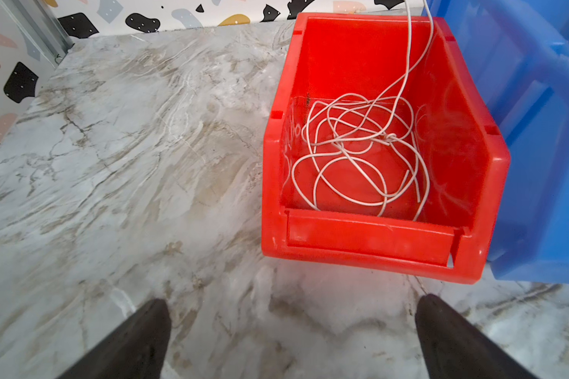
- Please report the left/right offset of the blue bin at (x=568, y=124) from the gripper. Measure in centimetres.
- Best guess: 11.7cm right.
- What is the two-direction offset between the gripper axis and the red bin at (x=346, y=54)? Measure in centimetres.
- It's 4.9cm right and 6.5cm up.
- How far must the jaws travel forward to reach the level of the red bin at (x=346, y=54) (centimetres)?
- Roughly 18.4cm ahead of the tips.
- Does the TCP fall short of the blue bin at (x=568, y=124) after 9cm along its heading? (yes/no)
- No.
